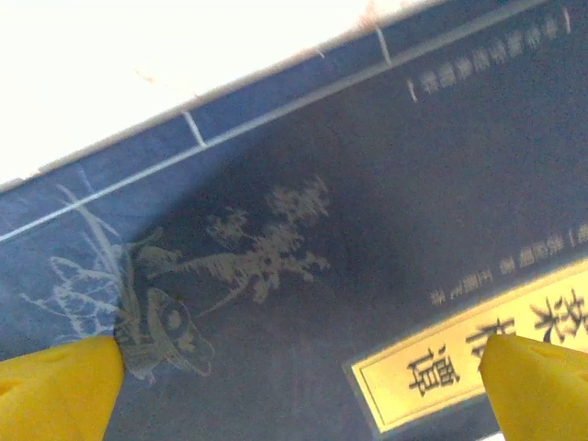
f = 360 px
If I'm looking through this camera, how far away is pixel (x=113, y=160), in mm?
86 millimetres
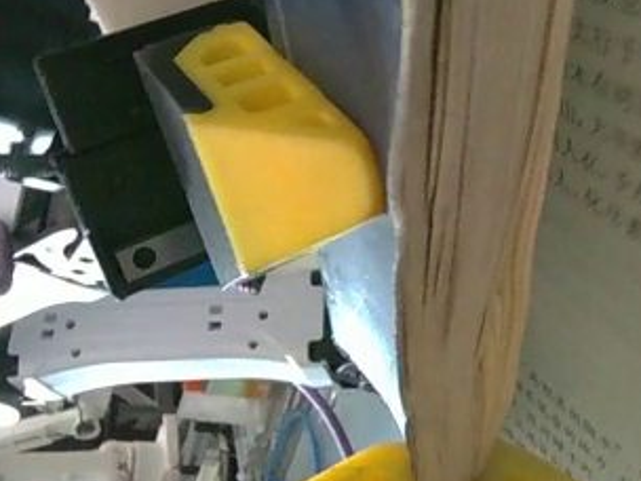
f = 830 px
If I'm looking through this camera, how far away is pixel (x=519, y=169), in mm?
78 millimetres
